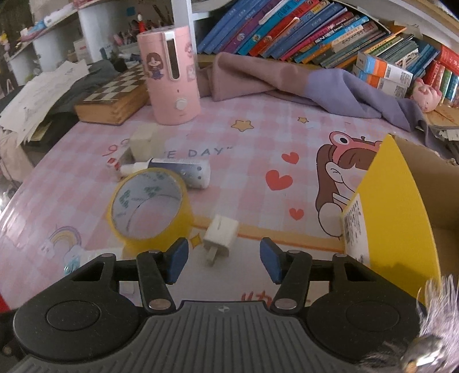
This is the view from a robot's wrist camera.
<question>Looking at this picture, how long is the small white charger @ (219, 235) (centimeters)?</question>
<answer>4.8cm</answer>
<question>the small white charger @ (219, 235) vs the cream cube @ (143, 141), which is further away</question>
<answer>The cream cube</answer>
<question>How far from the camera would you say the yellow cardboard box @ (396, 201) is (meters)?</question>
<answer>0.114m</answer>
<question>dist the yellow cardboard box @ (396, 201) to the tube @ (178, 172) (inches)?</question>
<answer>8.4in</answer>
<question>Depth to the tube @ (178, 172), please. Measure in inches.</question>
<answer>9.4in</answer>
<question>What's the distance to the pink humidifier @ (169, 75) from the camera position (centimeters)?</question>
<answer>27.6cm</answer>
